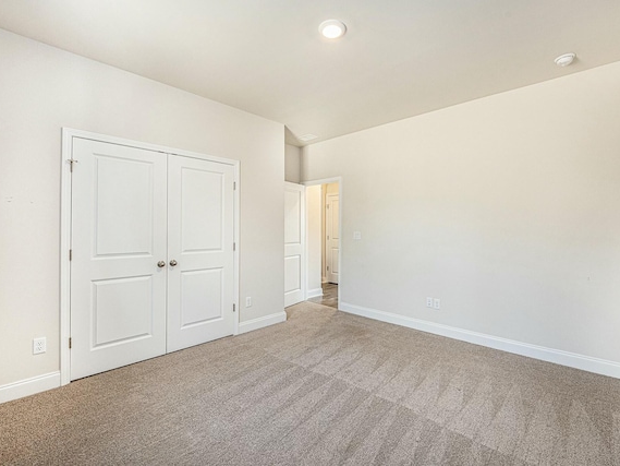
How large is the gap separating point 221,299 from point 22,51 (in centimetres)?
277

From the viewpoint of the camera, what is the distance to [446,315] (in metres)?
3.55

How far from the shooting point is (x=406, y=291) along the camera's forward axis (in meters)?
3.90

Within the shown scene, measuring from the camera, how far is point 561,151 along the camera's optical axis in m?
2.77

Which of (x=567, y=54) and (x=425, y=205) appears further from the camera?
(x=425, y=205)

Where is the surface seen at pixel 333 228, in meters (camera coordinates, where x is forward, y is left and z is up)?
(7.02, -0.59, 0.11)

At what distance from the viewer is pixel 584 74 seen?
8.67ft

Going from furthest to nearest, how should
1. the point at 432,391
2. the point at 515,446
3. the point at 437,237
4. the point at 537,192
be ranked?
the point at 437,237 > the point at 537,192 > the point at 432,391 > the point at 515,446

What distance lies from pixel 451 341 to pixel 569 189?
1985 mm

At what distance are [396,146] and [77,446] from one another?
421 centimetres

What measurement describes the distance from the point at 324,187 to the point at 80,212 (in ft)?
16.2

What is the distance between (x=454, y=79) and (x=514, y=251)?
1874 millimetres

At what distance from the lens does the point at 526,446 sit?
1730mm

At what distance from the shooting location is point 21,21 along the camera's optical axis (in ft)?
7.11

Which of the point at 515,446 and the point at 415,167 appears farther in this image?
the point at 415,167

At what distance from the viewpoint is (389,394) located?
230 centimetres

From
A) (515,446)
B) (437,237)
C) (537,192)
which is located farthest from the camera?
(437,237)

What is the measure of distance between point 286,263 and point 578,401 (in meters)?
3.74

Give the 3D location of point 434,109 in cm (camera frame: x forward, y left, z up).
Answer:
(360, -155, 153)

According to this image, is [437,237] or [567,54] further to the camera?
[437,237]

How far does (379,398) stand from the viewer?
224 cm

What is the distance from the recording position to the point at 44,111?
7.96ft

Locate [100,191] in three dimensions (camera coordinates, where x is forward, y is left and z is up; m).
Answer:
(2.69, 1.88, 0.37)
